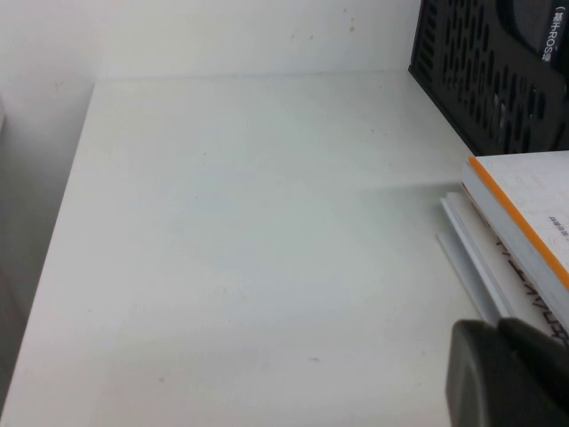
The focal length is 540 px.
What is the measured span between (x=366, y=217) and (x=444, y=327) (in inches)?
4.42

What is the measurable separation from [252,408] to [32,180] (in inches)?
18.87

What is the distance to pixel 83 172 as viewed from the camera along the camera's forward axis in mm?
451

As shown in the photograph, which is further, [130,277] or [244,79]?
[244,79]

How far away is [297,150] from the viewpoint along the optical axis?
19.05 inches

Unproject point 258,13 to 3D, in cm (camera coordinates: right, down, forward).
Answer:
(-2.4, -21.3, 55.6)

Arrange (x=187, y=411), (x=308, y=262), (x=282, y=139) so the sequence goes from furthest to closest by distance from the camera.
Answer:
(x=282, y=139), (x=308, y=262), (x=187, y=411)

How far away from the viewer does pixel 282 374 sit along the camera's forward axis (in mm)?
301

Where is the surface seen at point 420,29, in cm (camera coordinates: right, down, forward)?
(14.8, -20.4, 57.7)

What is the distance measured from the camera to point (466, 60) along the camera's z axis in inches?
19.23

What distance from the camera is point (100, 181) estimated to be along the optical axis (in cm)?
44.0

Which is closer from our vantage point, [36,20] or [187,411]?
[187,411]

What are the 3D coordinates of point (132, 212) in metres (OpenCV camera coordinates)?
(-0.113, -0.006, 0.411)

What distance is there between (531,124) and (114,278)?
321 millimetres

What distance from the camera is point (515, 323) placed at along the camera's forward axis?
0.108m

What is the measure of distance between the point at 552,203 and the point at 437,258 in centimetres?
8.1

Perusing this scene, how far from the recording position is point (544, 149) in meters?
0.393

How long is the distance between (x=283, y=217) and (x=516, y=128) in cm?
19.7

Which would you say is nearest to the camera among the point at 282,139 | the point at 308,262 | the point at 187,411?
the point at 187,411

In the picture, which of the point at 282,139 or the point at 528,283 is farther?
the point at 282,139

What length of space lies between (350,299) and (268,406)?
0.303 feet

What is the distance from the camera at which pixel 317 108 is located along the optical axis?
1.791 ft

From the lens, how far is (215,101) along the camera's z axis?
1.813ft
